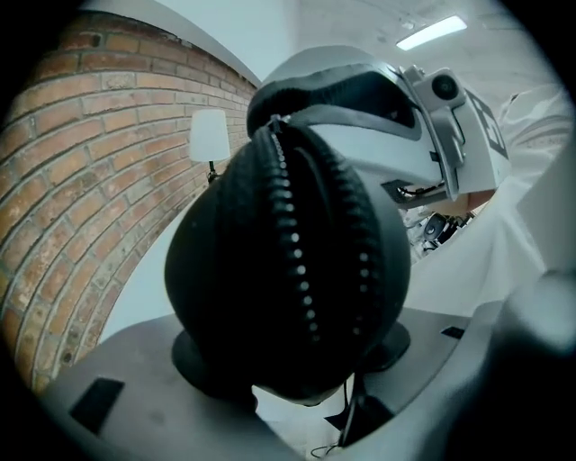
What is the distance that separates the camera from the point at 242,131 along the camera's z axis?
1.010m

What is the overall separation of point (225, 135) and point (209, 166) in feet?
1.206

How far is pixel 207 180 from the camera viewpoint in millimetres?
708

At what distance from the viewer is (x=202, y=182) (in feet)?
2.168

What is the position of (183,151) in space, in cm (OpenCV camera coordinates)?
(-47.1, -34.1, 45.5)

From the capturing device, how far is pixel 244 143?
44.24 inches

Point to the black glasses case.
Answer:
(289,269)

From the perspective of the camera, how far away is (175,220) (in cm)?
44.6

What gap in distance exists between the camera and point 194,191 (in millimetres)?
614

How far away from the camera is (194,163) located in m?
0.556

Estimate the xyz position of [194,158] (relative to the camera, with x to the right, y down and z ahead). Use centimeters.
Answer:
(-33.2, -24.7, 38.0)

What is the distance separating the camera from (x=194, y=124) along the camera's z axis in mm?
323
